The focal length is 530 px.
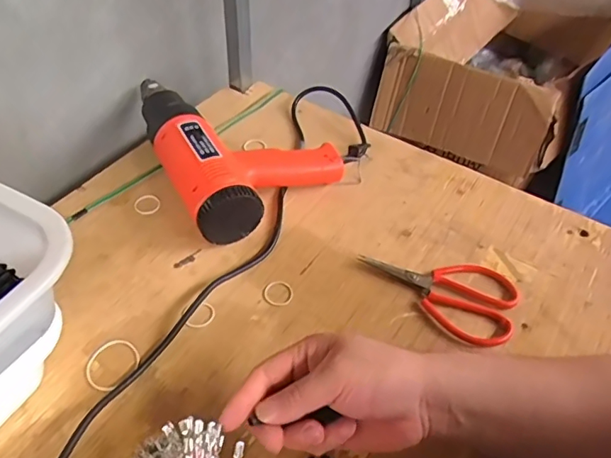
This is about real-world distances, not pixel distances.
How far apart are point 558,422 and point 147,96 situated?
580mm

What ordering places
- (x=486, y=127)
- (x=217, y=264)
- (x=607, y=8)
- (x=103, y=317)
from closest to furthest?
1. (x=103, y=317)
2. (x=217, y=264)
3. (x=486, y=127)
4. (x=607, y=8)

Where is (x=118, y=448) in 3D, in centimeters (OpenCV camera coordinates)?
(-15.0, 17.7, 42.4)

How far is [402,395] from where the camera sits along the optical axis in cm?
36.0

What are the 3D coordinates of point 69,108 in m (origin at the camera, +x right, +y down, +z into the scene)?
(-0.288, -0.147, 0.641)

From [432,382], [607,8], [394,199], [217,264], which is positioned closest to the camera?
[432,382]

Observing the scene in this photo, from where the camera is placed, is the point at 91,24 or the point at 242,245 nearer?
the point at 242,245

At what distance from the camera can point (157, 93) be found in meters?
0.674

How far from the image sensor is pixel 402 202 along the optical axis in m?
0.619

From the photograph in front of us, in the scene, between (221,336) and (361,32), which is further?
(361,32)

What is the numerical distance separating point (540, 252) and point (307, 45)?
0.821 metres

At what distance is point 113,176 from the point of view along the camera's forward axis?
634 millimetres

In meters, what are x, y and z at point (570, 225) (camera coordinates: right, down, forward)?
(0.305, -0.004, 0.606)

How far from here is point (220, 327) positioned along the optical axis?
49.8 cm

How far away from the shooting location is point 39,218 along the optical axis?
0.368 meters

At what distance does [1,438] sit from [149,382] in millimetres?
119

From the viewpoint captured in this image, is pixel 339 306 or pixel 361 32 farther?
pixel 361 32

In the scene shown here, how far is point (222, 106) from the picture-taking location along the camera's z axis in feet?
2.522

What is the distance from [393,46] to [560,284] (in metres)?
1.040

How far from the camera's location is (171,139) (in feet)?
1.923

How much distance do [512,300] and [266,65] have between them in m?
0.721

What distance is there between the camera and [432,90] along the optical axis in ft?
4.479

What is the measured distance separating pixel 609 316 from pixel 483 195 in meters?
0.191
